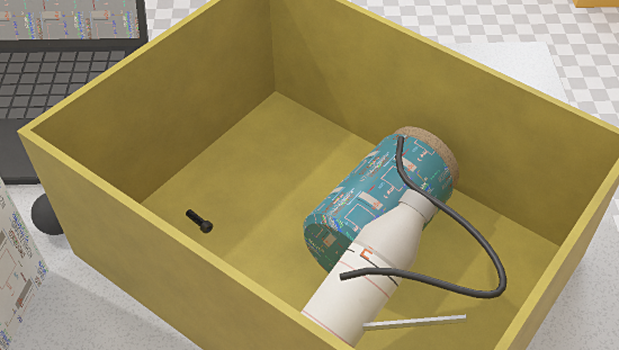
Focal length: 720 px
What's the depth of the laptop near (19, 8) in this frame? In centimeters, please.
87.7
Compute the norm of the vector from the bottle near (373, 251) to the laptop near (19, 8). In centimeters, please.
56.3
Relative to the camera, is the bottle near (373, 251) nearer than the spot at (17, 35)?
Yes.
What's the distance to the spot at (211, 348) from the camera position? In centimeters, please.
62.3
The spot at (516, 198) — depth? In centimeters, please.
70.0
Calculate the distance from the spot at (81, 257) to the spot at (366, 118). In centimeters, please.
31.9
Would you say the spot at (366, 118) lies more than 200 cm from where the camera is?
No.
